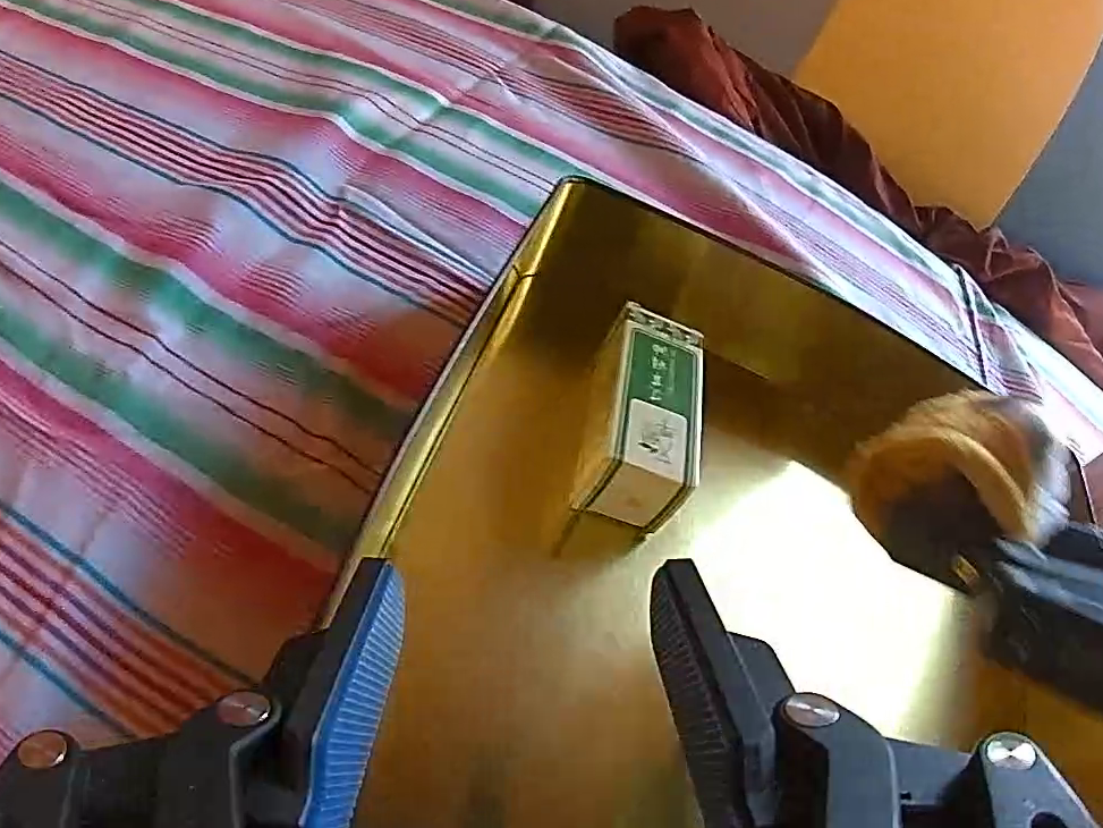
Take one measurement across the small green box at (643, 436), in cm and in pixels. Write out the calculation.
Real span ~ 6.6 cm
Edges: (629, 524), (664, 319)
Span in the image = sqrt((664 - 629)**2 + (524 - 319)**2) = 208 px
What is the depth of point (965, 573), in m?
0.147
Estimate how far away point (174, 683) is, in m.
0.150
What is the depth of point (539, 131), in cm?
35.0
